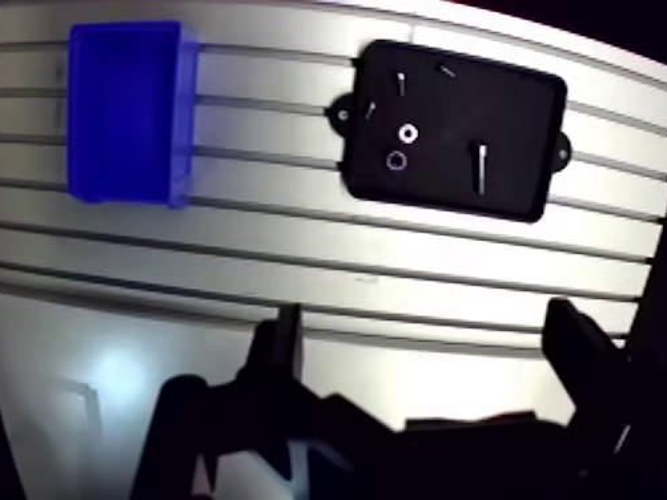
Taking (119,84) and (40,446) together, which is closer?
(119,84)

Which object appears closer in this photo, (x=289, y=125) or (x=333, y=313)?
(x=289, y=125)

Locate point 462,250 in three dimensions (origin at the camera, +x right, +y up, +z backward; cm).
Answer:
(13.1, -0.1, -51.0)

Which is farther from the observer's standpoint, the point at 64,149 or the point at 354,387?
the point at 354,387

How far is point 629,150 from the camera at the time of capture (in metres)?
0.47

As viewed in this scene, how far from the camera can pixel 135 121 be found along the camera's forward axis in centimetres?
45.9

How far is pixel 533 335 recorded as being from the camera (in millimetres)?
546

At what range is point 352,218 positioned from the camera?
503mm

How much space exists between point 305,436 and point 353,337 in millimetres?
444

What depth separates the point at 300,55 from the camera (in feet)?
1.48

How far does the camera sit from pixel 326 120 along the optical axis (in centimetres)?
46.7

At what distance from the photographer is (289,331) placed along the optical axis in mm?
145

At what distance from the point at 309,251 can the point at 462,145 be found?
0.598ft

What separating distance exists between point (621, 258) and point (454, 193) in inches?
8.85

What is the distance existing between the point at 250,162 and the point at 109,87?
0.16 metres

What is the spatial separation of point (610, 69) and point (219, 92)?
0.40 m

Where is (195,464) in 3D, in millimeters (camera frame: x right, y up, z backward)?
(-27, -42, -92)

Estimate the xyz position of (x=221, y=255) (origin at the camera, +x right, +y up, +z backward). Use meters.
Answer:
(-0.113, -0.006, -0.510)

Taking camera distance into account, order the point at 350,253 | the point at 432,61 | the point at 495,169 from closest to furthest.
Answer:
the point at 432,61 → the point at 495,169 → the point at 350,253

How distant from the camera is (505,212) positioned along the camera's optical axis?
0.49 meters

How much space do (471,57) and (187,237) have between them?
0.33 metres

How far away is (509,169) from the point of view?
0.48 meters

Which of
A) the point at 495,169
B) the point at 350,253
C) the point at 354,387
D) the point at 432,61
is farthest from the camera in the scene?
the point at 354,387
